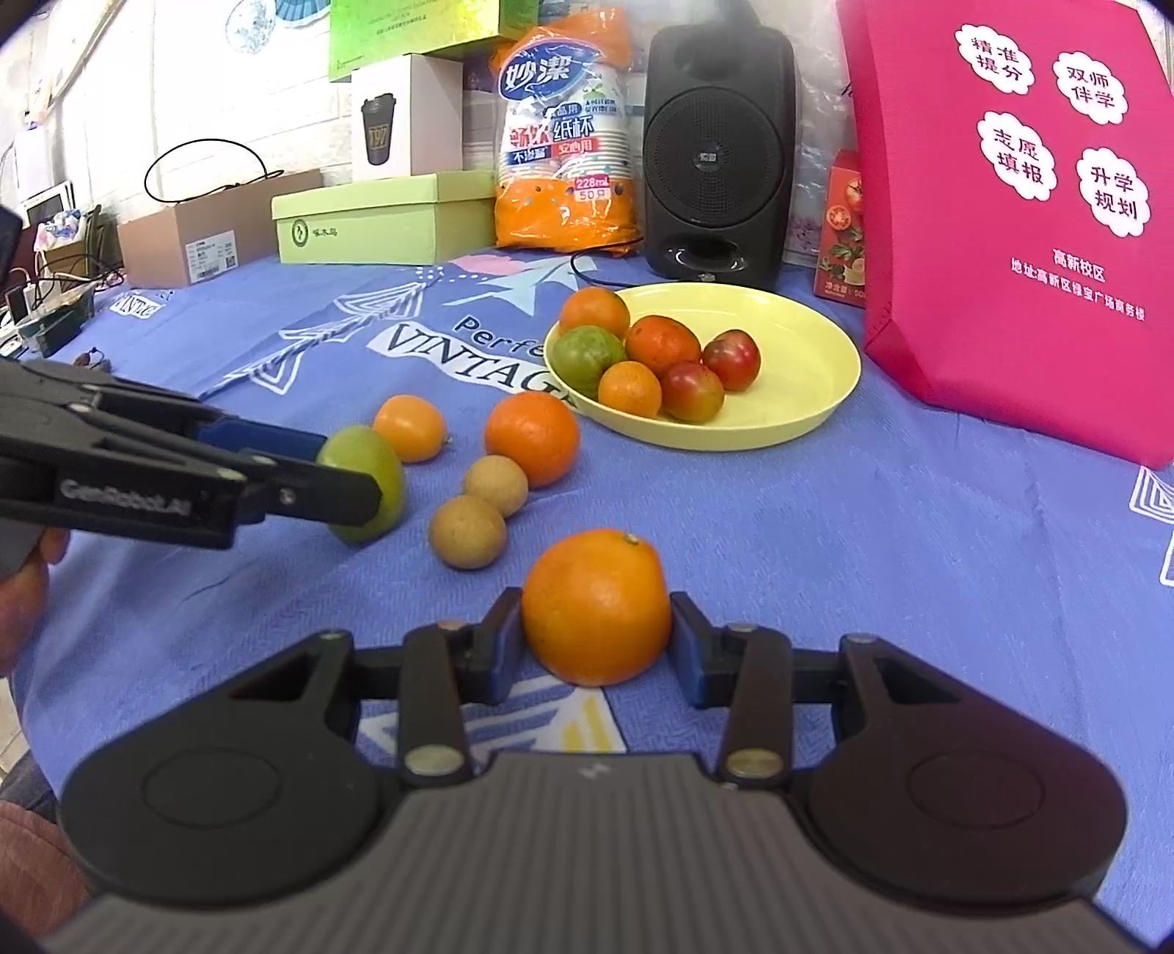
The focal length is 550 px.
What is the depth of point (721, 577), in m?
0.19
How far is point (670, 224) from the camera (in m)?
0.42
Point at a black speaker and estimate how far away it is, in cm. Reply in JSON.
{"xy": [719, 100], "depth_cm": 34.7}
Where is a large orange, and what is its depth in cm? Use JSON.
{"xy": [596, 617], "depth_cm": 11.7}
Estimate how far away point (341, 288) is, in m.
0.46
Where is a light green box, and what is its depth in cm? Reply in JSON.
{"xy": [409, 220], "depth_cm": 47.6}
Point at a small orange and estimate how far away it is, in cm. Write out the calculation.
Location: (532, 428)
Endpoints: (496, 405), (572, 464)
Size in pixels = √((572 - 496)² + (464 - 405)²) = 96 px
Actual size ≈ 3.9 cm
Distance from the camera = focal length × actual size / size in pixels = 550 × 3.9 / 96 = 22.3 cm
